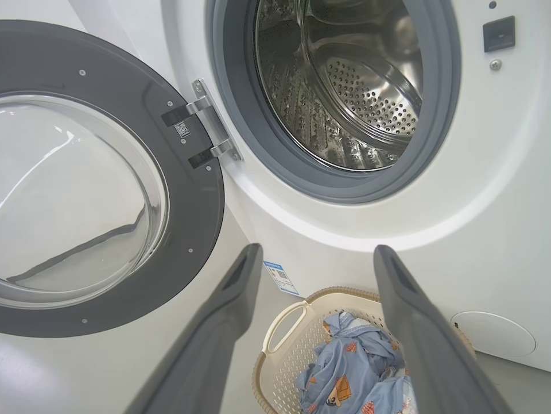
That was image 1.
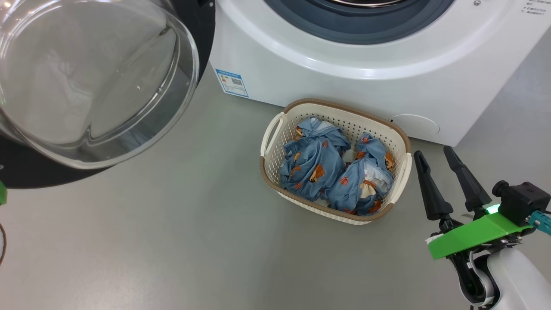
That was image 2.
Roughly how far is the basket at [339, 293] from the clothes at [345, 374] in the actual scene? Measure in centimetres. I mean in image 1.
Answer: 12.4 centimeters
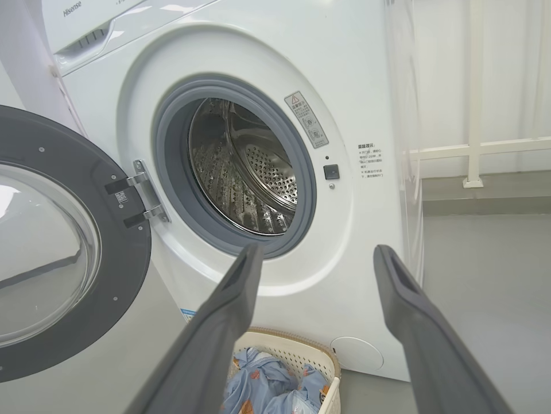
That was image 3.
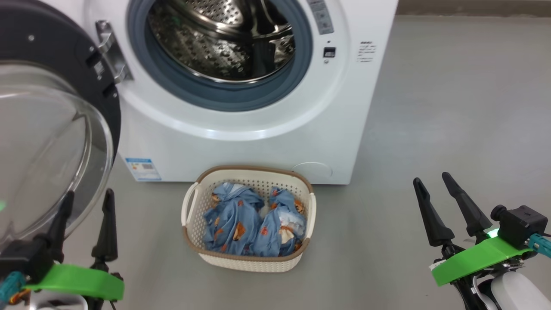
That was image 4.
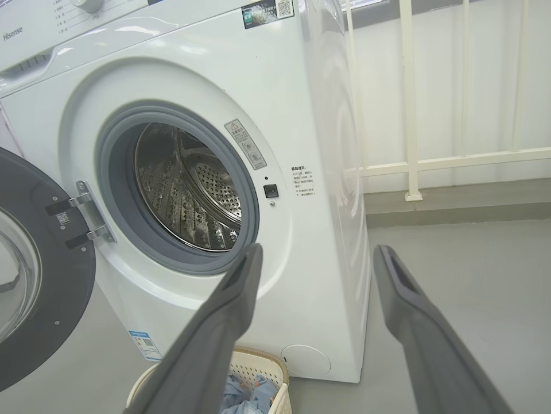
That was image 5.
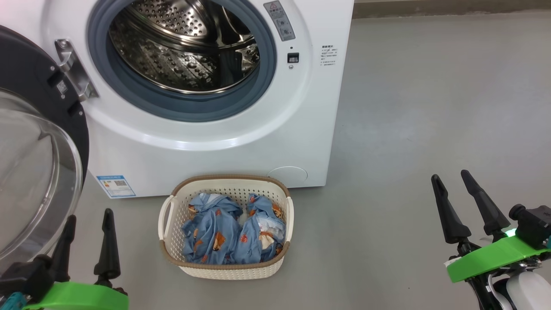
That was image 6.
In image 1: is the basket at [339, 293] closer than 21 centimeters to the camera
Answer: no
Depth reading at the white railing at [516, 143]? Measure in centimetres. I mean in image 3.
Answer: 88.7 centimeters
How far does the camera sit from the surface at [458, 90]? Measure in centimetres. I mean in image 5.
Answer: 97.3 centimeters
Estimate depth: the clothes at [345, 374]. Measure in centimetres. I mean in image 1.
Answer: 40.4 centimeters
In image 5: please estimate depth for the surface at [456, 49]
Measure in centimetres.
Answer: 92.3 centimeters
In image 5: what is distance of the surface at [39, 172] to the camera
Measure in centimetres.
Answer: 53.7 centimeters
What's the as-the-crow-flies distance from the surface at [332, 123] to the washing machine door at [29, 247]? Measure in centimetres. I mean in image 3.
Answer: 52.0 centimeters
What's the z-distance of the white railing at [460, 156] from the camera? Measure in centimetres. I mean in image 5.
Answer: 103.9 centimeters
